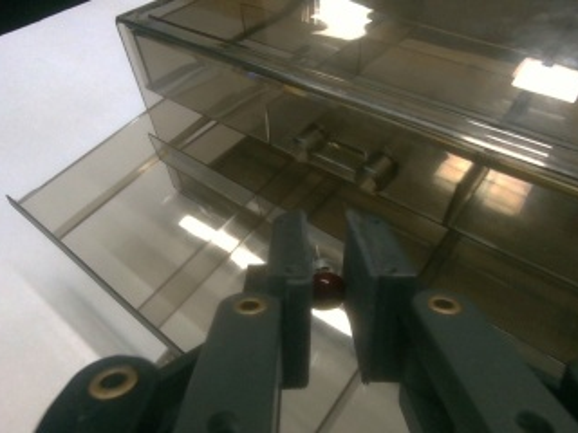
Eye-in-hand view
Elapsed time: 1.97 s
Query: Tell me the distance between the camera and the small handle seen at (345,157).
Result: 12.6cm
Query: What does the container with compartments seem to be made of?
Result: It seems to be made of clear, smoky-tinted plastic.
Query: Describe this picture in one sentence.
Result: A dark gripper is in front of a see-through drawer unit with an open lower drawer, with a small dark red round object between its fingers.
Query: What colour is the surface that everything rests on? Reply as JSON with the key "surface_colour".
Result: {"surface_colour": "white"}
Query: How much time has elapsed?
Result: 1.97 s
